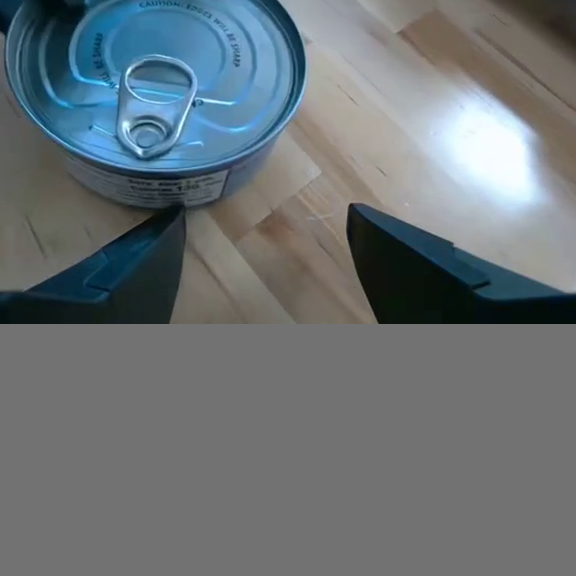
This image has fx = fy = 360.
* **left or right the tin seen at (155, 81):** Left
